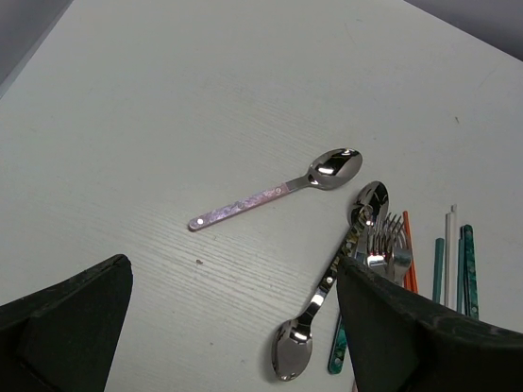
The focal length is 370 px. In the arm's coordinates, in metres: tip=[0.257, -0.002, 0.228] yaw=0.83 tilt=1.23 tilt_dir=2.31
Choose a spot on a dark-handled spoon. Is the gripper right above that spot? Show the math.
Dark-handled spoon: at (324, 285)
Going straight down, the gripper lands at: (181, 315)
Offset right in the picture ≈ 0.142 m
Offset up in the picture ≈ 0.033 m
Picture right, in the arm's axes = (cos(yaw), sin(yaw)) = (cos(0.83), sin(0.83)) = (0.675, 0.738)
Picture up, in the arm's axes = (-sin(yaw), cos(yaw)) = (-0.738, 0.675)
Move = offset right × picture right + offset up × picture up = 0.142 × (0.675, 0.738) + 0.033 × (-0.738, 0.675) = (0.071, 0.127) m
New position = tip + move = (0.257, -0.002) + (0.071, 0.127) = (0.328, 0.125) m
Distance to move = √(0.071² + 0.127²) = 0.145 m
Lined up (within 0.02 m)? 0.145 ≥ 0.02, so no
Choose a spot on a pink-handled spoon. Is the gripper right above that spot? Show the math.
Pink-handled spoon: at (272, 191)
Going straight down, the gripper lands at: (181, 315)
Offset right in the picture ≈ 0.087 m
Offset up in the picture ≈ 0.133 m
Picture right, in the arm's axes = (cos(yaw), sin(yaw)) = (cos(0.83), sin(0.83)) = (0.675, 0.738)
Picture up, in the arm's axes = (-sin(yaw), cos(yaw)) = (-0.738, 0.675)
Move = offset right × picture right + offset up × picture up = 0.087 × (0.675, 0.738) + 0.133 × (-0.738, 0.675) = (-0.039, 0.154) m
New position = tip + move = (0.257, -0.002) + (-0.039, 0.154) = (0.218, 0.152) m
Distance to move = √((-0.039)² + 0.154²) = 0.159 m
Lined up (within 0.02 m)? 0.159 ≥ 0.02, so no
